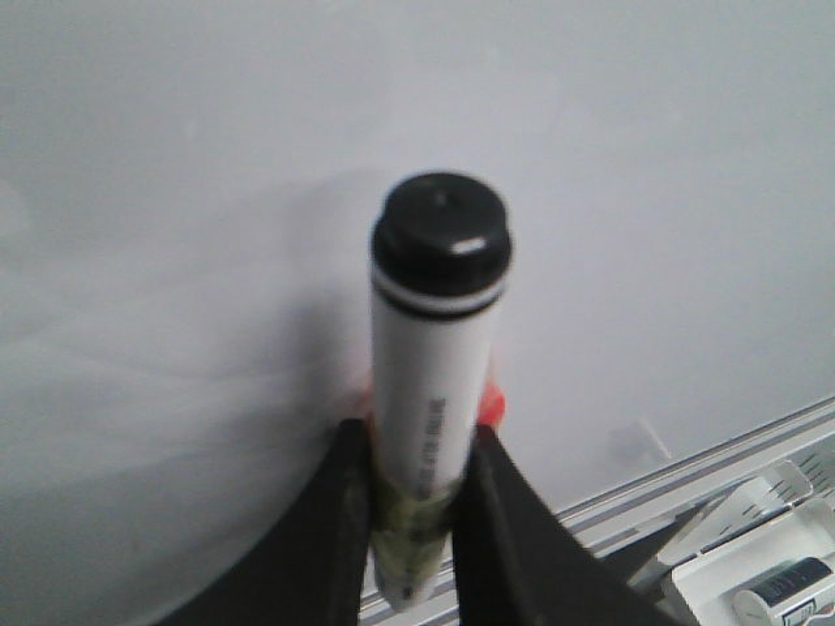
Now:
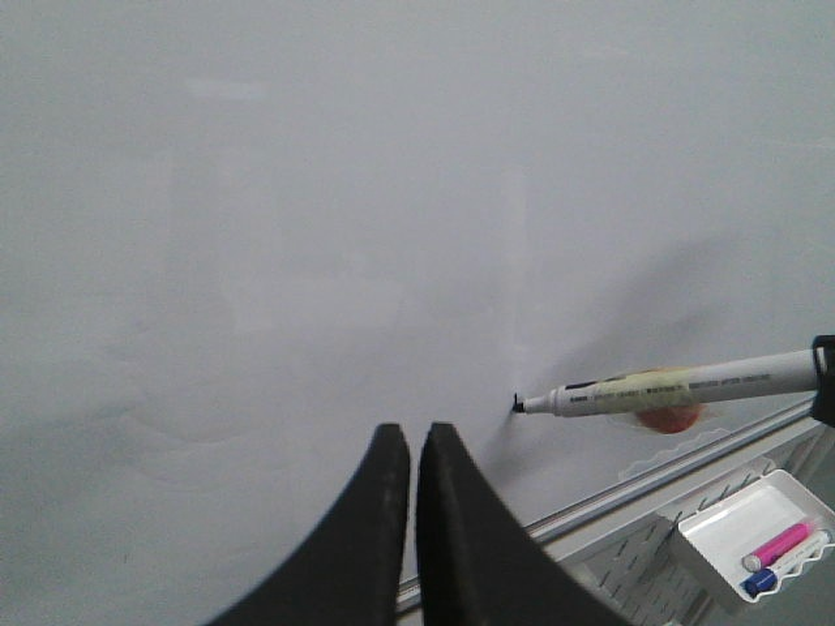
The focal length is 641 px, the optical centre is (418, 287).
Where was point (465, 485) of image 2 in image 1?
on the gripper
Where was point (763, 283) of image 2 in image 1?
out of view
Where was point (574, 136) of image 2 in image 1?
out of view
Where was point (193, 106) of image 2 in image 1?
out of view
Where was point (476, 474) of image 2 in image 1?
on the gripper
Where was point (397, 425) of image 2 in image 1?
on the gripper
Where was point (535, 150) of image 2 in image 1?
out of view
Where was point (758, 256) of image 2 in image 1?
out of view
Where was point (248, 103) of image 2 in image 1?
out of view
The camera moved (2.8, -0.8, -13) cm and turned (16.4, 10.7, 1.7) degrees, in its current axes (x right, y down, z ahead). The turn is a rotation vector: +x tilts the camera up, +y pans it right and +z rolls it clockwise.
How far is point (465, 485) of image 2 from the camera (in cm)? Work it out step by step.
Match in image 1: it moves with the camera, so can't triangulate
Estimated depth ≈ 8.9 cm
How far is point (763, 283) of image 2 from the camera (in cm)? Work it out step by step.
Match in image 1: out of view, so can't triangulate
Estimated depth ≈ 40.4 cm
